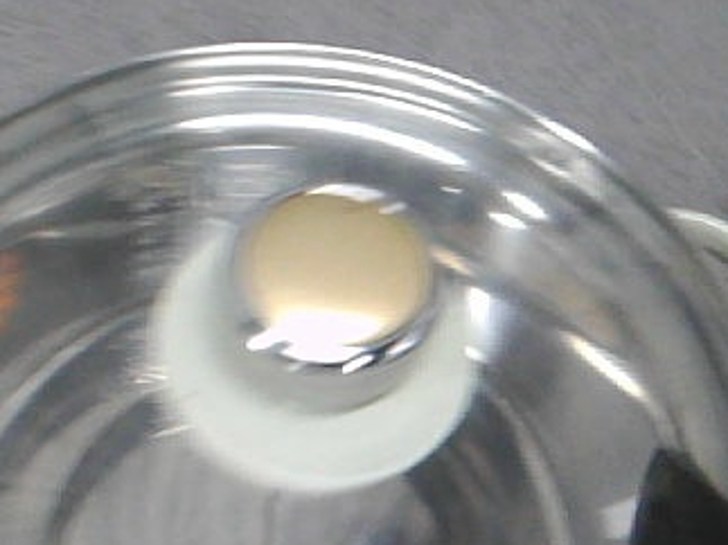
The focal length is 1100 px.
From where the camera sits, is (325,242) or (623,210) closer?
(325,242)

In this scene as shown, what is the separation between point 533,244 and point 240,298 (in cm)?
13.4

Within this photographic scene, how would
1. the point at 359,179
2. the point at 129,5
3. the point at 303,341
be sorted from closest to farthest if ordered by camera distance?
1. the point at 303,341
2. the point at 359,179
3. the point at 129,5

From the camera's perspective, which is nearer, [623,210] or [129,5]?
[623,210]

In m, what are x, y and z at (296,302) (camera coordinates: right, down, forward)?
(-0.013, 0.006, 0.209)

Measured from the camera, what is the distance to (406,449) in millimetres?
224

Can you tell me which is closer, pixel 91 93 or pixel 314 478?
pixel 314 478

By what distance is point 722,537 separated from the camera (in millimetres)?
92

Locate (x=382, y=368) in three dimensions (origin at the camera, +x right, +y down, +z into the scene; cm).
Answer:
(0.3, 1.8, 21.0)

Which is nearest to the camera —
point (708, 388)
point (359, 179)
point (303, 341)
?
point (303, 341)

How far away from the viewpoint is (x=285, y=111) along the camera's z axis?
0.32 meters

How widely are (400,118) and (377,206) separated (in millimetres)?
94

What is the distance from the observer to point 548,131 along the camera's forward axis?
12.34 inches

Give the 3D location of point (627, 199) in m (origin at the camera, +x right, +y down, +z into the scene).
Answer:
(0.071, -0.019, 0.305)

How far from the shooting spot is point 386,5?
552 mm

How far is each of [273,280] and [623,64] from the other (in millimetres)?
382

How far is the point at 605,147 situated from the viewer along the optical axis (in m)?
0.52

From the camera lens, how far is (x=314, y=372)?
0.672ft

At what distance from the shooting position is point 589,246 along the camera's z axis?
12.18 inches

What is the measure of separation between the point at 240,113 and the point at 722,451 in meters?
0.16

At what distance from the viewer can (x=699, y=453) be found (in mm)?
288

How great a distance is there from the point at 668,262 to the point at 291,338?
0.13m

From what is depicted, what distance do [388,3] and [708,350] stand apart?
31.5 cm
